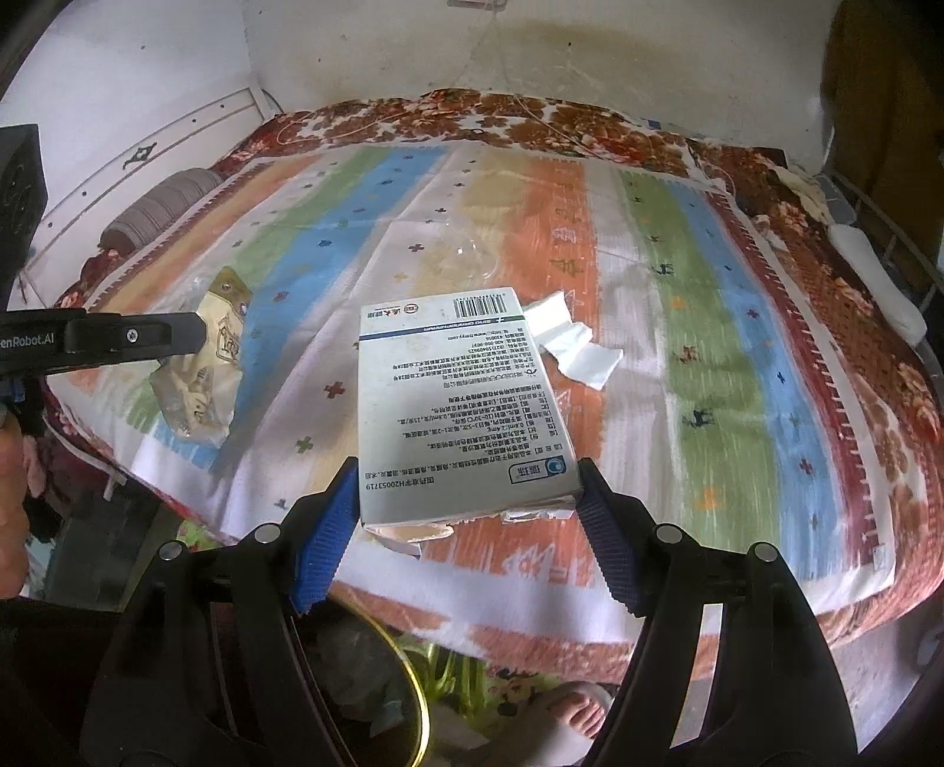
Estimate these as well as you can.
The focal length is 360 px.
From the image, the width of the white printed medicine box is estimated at 68 mm.
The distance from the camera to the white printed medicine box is 117 mm.
